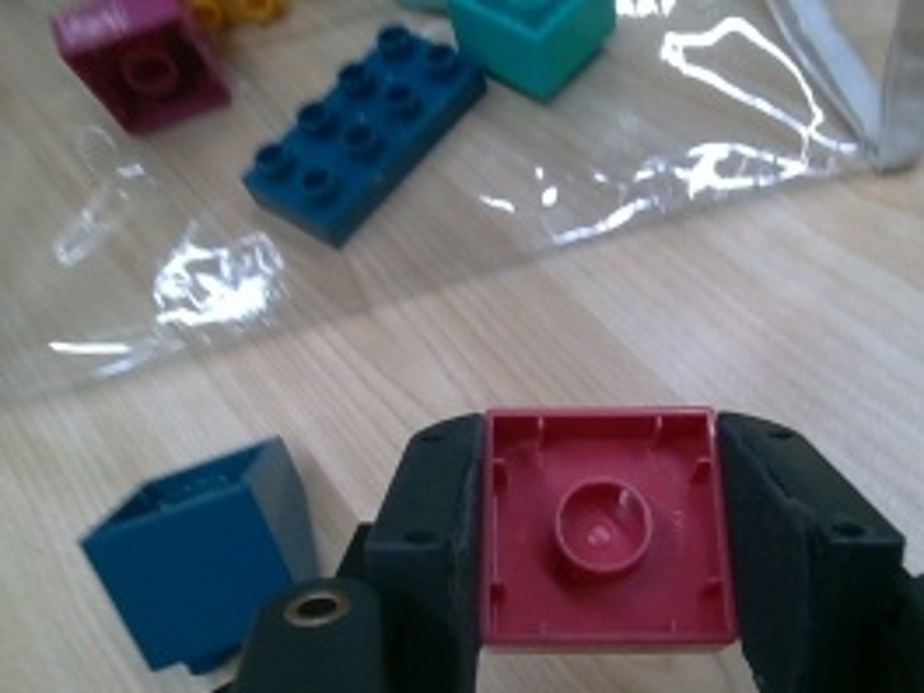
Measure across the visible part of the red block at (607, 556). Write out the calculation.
Actual span ≈ 2.8 cm
Edges: (607, 411), (607, 645)
Apparent span = 645 − 411 = 234 px
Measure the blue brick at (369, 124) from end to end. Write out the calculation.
Actual span ≈ 6.4 cm
Edges: (283, 216), (444, 45)
Apparent span = √((444 − 283)² + (216 − 45)²) = 235 px
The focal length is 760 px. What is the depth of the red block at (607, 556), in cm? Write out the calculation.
Depth = focal length × actual span / apparent span = 760 × 2.8 / 234 = 9.1 cm
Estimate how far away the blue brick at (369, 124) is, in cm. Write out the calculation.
Depth = focal length × actual span / apparent span = 760 × 6.4 / 235 = 20.7 cm
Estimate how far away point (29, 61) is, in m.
0.238
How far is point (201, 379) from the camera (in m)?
0.181
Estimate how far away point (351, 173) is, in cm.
19.0
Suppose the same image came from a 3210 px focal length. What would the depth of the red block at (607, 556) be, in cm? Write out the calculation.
Depth = focal length × actual span / apparent span = 3210 × 2.8 / 234 = 38.4 cm
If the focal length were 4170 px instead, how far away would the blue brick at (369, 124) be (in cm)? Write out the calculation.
Depth = focal length × actual span / apparent span = 4170 × 6.4 / 235 = 113.6 cm
